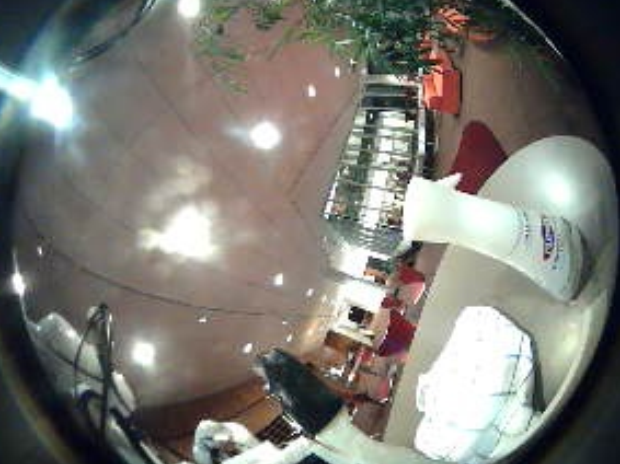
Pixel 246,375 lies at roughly 3239 mm from the camera.
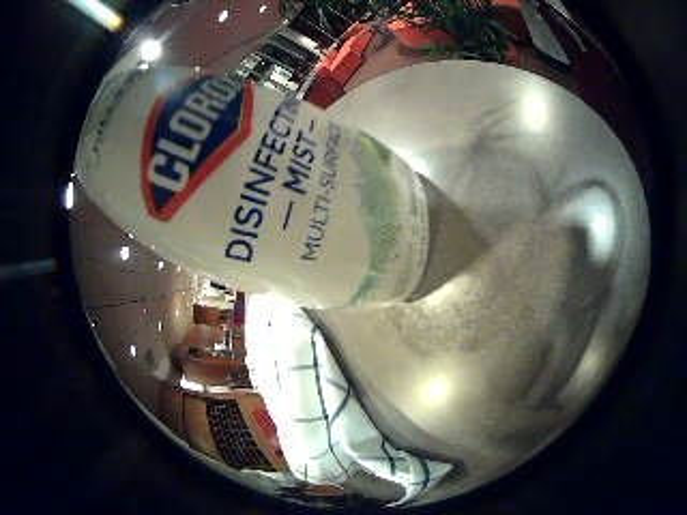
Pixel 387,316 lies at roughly 99 mm from the camera.
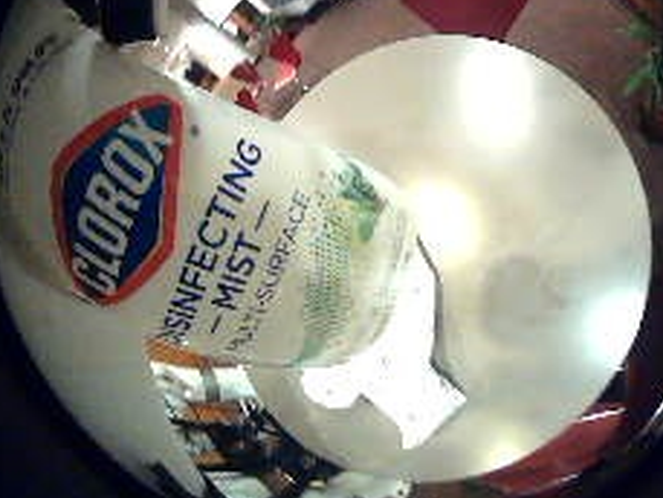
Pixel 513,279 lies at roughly 203 mm from the camera.
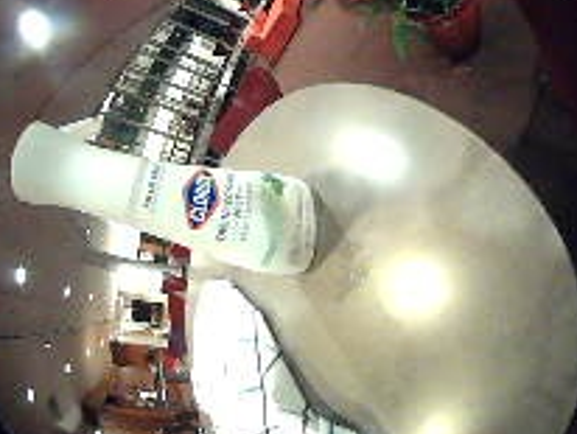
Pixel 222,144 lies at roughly 940 mm from the camera.
